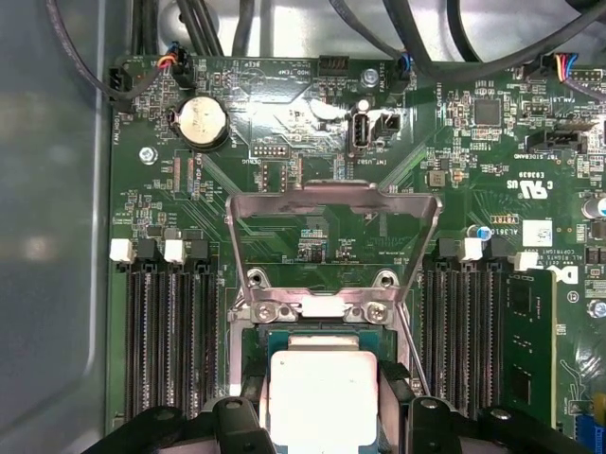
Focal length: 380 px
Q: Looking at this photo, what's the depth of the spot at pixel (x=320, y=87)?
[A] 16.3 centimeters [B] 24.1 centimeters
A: [A]
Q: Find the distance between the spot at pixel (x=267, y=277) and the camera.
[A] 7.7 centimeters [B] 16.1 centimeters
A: [B]
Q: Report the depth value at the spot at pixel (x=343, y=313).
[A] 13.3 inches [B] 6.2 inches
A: [B]
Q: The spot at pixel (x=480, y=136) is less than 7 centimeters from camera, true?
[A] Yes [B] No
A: [B]
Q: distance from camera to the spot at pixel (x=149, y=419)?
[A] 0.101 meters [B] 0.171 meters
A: [A]
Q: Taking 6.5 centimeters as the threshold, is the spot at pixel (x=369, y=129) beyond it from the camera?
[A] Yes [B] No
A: [A]
